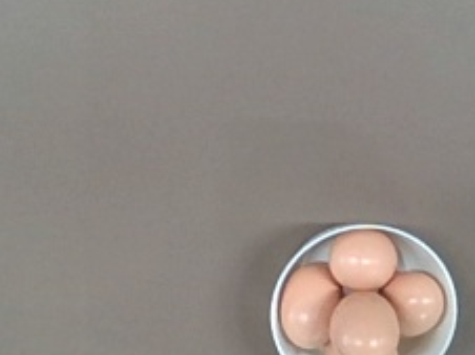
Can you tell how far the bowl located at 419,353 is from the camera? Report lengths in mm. 539
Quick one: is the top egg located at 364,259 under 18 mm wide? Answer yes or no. no
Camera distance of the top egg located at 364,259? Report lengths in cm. 50
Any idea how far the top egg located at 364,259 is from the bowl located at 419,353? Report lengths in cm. 9
